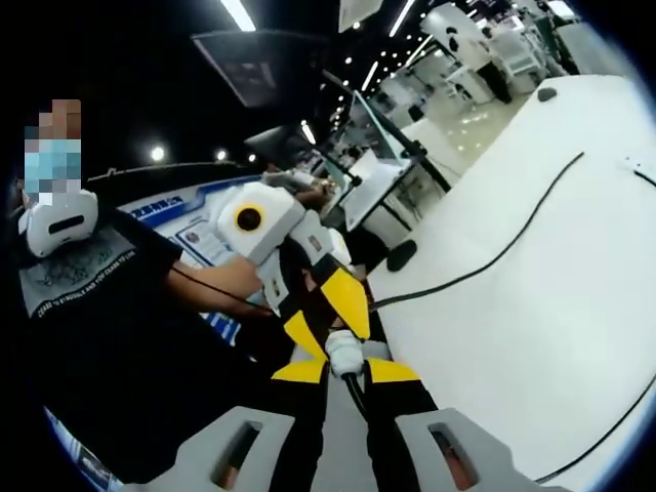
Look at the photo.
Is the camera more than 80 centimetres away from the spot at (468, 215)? nope
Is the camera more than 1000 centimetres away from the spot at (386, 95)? nope
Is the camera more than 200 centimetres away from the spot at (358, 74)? yep
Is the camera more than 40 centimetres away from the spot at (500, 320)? nope
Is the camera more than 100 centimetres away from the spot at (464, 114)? yep
